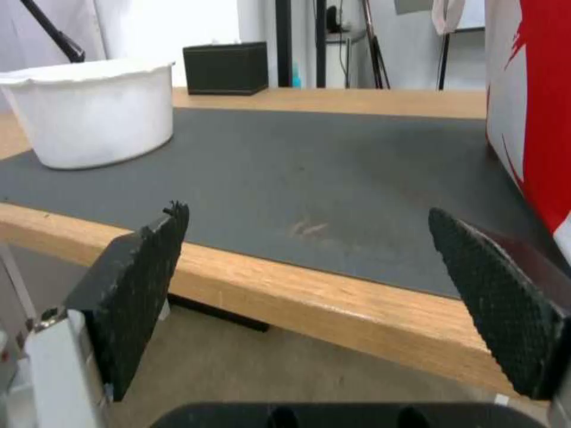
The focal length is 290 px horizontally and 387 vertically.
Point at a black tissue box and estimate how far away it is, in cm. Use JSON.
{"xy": [219, 69], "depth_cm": 76.7}
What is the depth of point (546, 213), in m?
0.206
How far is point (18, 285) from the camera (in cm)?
99.2
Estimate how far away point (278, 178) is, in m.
0.348
